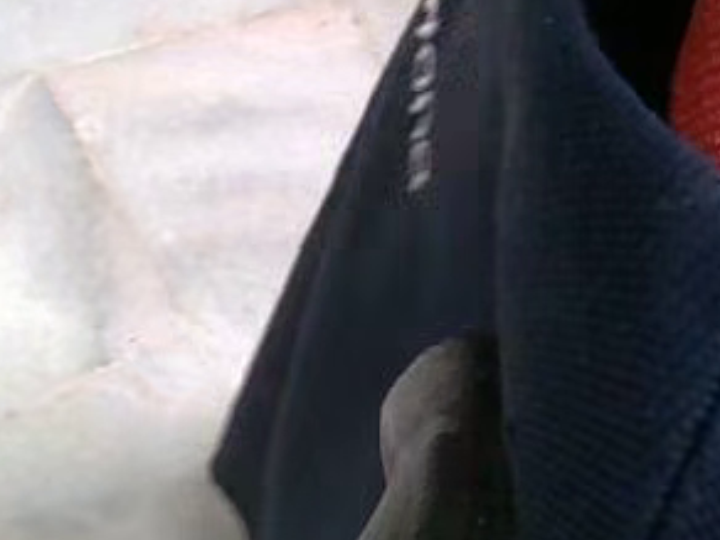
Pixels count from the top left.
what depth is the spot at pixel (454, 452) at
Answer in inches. The depth is 2.7 inches.
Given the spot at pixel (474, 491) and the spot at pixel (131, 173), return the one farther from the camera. The spot at pixel (131, 173), by depth.
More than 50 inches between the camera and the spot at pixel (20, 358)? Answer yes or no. no
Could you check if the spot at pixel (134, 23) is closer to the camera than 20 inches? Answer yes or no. no
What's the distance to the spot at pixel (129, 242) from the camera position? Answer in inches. 31.9 inches or so.
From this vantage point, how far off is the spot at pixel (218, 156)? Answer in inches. 33.7 inches or so.
